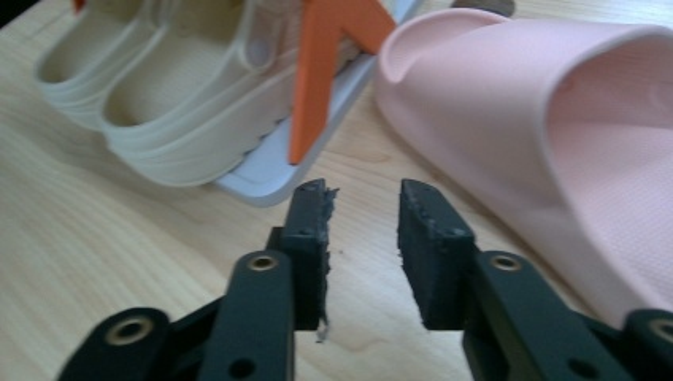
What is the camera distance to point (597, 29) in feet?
0.451

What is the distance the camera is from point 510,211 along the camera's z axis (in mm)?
168

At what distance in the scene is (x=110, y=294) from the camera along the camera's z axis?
0.212m

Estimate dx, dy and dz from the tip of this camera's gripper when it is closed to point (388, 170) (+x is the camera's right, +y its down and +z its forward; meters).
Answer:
(0.024, -0.019, 0.104)

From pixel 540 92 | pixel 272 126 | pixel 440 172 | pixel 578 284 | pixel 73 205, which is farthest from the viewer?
pixel 73 205

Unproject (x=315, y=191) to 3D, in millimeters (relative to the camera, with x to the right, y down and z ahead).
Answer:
(-6, 0, 103)

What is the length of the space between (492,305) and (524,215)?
0.116 meters

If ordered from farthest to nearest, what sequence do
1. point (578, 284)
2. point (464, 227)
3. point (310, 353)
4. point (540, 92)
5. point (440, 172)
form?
point (440, 172), point (310, 353), point (578, 284), point (540, 92), point (464, 227)

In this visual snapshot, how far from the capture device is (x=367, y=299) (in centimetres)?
17.9

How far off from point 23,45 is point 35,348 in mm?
393

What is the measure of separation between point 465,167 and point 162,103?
0.195m

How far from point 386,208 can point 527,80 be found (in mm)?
99

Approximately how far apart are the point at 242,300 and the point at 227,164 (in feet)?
0.558

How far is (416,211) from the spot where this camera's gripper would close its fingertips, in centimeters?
2.6

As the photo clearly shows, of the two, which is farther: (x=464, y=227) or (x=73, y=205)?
(x=73, y=205)

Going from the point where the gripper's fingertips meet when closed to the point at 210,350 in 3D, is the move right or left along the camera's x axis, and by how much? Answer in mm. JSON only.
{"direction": "left", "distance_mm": 27}

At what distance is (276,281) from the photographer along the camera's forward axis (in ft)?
0.218

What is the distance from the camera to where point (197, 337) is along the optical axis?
6.6cm

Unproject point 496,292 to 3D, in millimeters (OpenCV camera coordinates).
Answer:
(29, 19, 62)

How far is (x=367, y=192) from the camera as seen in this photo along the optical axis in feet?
0.692

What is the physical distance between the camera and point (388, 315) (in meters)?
0.173

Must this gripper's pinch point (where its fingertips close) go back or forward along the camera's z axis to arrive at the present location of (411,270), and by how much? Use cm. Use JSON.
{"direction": "back", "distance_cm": 2.0}

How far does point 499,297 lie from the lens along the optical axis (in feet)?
0.200

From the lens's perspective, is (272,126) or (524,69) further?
(272,126)

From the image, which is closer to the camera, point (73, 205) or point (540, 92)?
point (540, 92)

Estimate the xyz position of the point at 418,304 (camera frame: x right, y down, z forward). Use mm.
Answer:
(21, 29, 87)

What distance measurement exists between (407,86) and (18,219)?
0.994 feet
